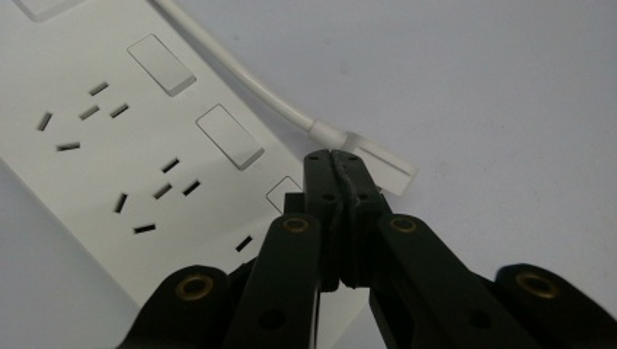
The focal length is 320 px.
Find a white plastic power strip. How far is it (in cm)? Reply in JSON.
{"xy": [137, 149], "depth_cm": 13.0}
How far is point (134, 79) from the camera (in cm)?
13.6
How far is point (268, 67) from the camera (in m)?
0.181
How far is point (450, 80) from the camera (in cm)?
20.8
